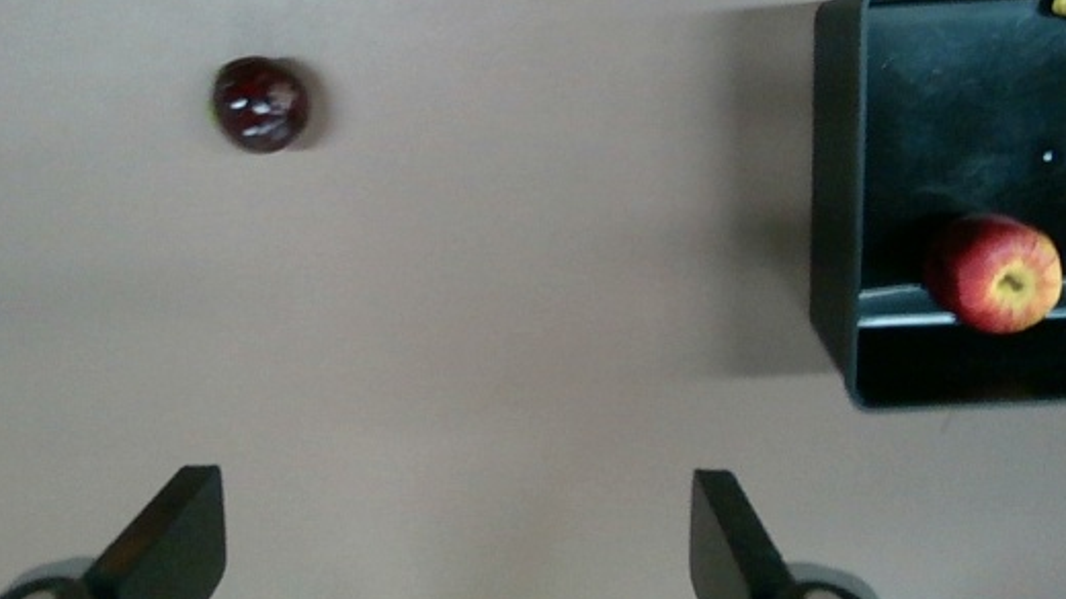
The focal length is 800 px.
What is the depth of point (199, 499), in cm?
13.9
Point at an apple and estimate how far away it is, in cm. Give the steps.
Position in the image: (995, 273)
Endpoints: (971, 325), (1017, 219)
Apparent size = √((1017 - 971)² + (325 - 219)²) = 116 px
Real size ≈ 6.9 cm
Distance from the camera = focal length · real size / apparent size = 800 · 6.9 / 116 = 47.6 cm
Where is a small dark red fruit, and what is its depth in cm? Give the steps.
Position in the image: (261, 97)
Endpoints: (212, 104), (308, 104)
Apparent size = 308 - 212 = 96 px
Real size ≈ 5.8 cm
Distance from the camera = focal length · real size / apparent size = 800 · 5.8 / 96 = 48.3 cm
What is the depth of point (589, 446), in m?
0.578
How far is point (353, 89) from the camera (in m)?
0.528
